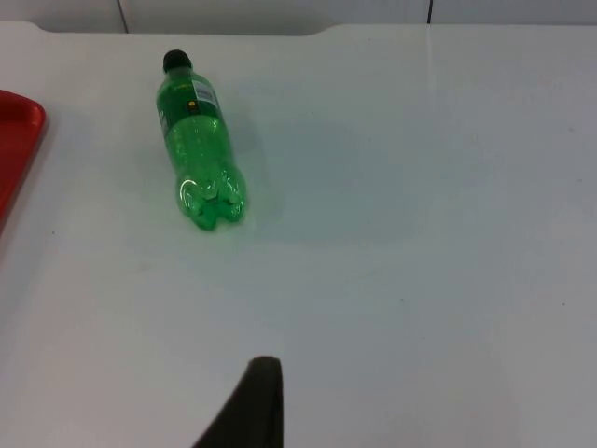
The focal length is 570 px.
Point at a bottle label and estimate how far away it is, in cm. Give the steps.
Pixel: (187, 98)
Opposite edges: (158, 114), (214, 96)
Size in the image = √((214 - 158)² + (114 - 96)²) = 59 px
Actual size ≈ 5.6 cm
Depth = focal length · actual size / size in the image = 570 · 5.6 / 59 = 54.1 cm
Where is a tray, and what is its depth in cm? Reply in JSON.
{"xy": [21, 114], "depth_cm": 61.8}
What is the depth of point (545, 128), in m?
0.588
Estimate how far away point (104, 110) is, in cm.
63.5
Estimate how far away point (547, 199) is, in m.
0.525
